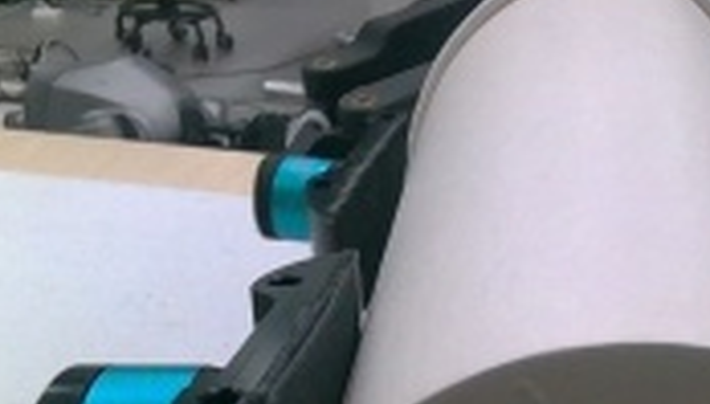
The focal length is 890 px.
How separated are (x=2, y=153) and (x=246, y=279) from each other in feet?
0.794

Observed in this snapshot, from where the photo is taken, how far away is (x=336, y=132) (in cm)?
19.2

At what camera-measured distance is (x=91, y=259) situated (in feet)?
1.443

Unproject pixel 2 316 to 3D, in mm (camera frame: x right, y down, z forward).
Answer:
(-141, 48, 390)

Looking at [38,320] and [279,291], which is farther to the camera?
[38,320]

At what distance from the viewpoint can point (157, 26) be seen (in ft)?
11.527

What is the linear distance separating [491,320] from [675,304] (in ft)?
0.052

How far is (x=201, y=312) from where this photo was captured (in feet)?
1.295

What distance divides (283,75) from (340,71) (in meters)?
2.909

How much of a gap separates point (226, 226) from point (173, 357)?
0.124 meters

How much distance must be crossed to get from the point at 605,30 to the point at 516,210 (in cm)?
6.8

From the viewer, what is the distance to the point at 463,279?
8.4 cm

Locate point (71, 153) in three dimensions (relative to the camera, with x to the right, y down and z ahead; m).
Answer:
(-0.170, -0.028, 0.597)

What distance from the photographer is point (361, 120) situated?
187 mm

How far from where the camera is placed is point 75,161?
58.5 centimetres

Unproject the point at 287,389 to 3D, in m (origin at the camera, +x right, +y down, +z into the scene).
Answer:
(-0.006, 0.017, 0.081)

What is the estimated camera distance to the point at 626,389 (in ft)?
0.225

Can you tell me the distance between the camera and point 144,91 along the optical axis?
1996mm
